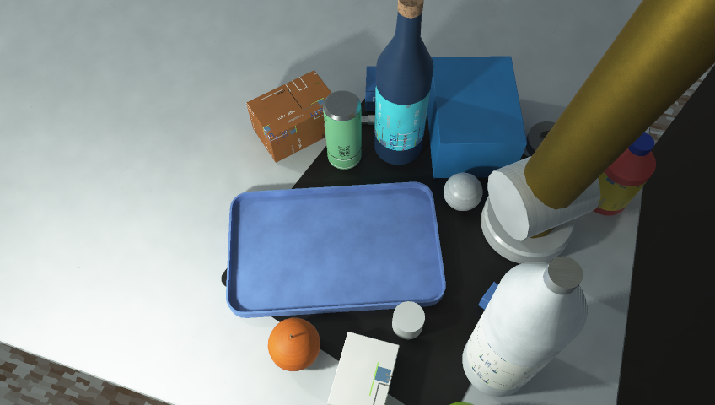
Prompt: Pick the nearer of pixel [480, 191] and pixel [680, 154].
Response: pixel [480, 191]

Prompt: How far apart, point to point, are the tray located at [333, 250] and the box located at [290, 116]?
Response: 21 centimetres

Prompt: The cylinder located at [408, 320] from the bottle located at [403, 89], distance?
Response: 30 centimetres

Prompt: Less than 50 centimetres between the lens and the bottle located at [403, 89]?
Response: no

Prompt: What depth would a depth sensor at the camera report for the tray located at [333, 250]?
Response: 87 centimetres

